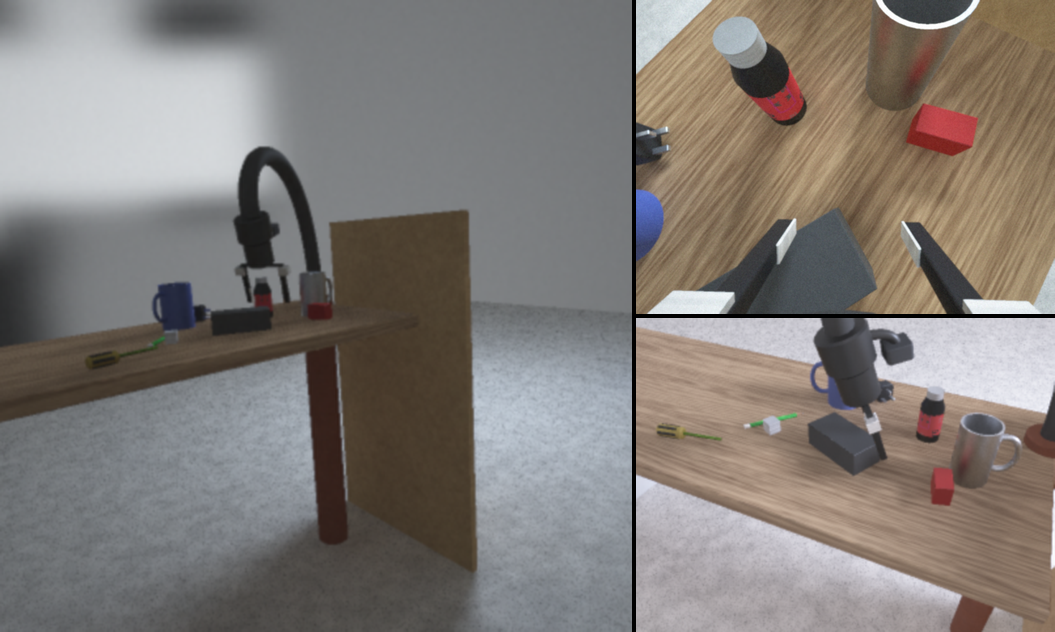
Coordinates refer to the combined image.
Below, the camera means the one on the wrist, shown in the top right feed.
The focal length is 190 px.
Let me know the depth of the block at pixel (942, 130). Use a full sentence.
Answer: The camera's distance to the block at pixel (942, 130) comes out to 0.167 meters.
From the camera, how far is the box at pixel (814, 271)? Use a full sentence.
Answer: The box at pixel (814, 271) has a depth from the camera of 0.138 meters.
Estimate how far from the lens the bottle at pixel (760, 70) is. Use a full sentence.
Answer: The distance between the lens and the bottle at pixel (760, 70) is 0.137 meters.
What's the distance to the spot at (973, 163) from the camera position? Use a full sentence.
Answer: From where the picture was taken, the spot at (973, 163) is about 0.193 meters away.
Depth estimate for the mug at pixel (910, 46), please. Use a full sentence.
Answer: From the lens, the mug at pixel (910, 46) is about 0.125 meters away.
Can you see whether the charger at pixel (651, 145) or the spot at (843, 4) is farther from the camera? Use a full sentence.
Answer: Depth comparison of the charger at pixel (651, 145) and the spot at (843, 4): the farther is the spot at (843, 4).
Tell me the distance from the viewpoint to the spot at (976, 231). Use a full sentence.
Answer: The estimated depth of the spot at (976, 231) from the camera is 0.179 meters.
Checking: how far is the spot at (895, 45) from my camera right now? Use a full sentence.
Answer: From where the picture was taken, the spot at (895, 45) is about 0.130 meters away.
